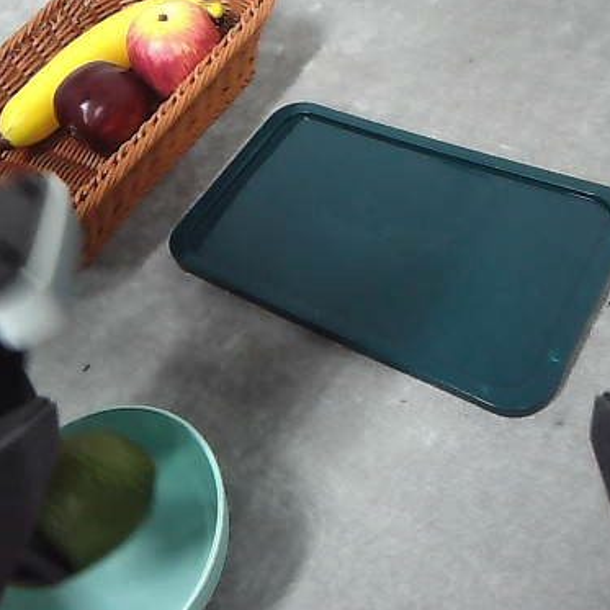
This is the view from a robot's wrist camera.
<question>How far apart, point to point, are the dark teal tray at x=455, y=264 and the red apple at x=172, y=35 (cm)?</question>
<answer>approximately 26.3 cm</answer>
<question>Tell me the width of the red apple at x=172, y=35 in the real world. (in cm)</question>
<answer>approximately 6.8 cm</answer>
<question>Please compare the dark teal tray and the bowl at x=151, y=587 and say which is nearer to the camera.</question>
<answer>the bowl</answer>
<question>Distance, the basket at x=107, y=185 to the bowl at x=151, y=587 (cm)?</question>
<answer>approximately 23.4 cm</answer>
